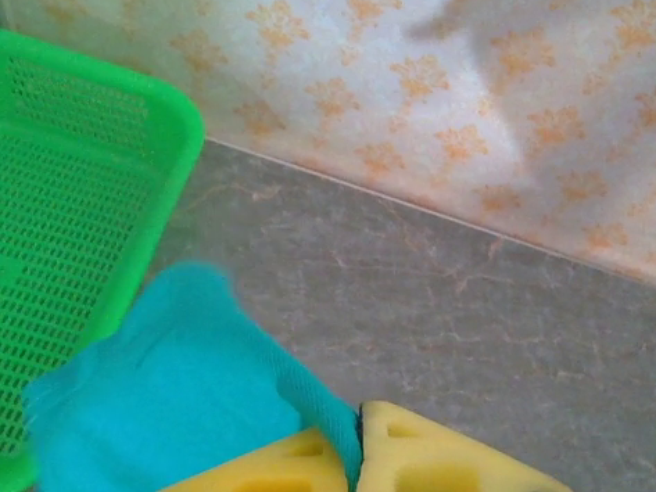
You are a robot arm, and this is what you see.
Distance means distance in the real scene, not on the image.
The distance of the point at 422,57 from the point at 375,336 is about 27.1 centimeters.
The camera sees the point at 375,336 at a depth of 54.5 centimeters.
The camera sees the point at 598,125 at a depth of 50.9 centimeters.
